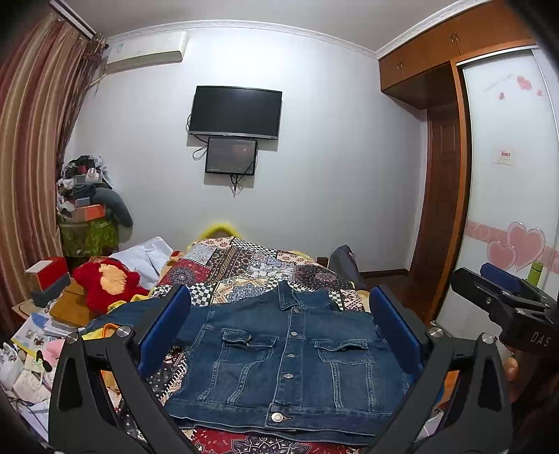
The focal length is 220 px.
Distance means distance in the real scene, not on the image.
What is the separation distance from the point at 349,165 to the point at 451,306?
1.51m

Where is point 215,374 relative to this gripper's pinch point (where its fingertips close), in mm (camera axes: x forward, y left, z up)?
(196, 125, -255)

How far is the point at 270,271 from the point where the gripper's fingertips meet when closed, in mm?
727

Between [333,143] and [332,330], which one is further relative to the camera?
[333,143]

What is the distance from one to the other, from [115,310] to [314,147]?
1.83 meters

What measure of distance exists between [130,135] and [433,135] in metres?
3.12

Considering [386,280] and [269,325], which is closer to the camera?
[269,325]

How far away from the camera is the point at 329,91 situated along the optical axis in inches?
67.55

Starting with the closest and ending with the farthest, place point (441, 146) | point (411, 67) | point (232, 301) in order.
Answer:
point (232, 301), point (411, 67), point (441, 146)

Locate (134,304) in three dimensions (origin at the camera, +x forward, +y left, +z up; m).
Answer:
(0.505, 0.439, -0.240)

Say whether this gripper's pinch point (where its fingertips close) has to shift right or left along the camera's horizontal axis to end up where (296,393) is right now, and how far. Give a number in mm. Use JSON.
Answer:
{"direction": "right", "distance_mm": 26}

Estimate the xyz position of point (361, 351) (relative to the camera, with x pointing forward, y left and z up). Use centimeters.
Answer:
(41.6, -19.1, -29.9)

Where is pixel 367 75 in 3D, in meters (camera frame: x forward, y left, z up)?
(1.739, -0.921, 1.588)

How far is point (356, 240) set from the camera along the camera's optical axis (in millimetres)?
2098

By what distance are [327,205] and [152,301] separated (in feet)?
5.55

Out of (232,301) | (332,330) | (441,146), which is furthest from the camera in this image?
(441,146)

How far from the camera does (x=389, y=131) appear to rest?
1920mm

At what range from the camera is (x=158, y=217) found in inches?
66.24

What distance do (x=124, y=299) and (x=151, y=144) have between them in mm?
1470

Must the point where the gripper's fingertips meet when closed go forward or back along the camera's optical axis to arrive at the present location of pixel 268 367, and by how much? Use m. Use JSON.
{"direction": "forward", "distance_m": 0.214}

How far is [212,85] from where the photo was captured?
147.4cm

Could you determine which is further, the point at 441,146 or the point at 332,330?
the point at 441,146

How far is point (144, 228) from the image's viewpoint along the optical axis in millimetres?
1669

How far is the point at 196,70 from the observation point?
56.99 inches

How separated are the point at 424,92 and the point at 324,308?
2.22 metres

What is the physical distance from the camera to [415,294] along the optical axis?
6.014ft

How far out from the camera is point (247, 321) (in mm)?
544
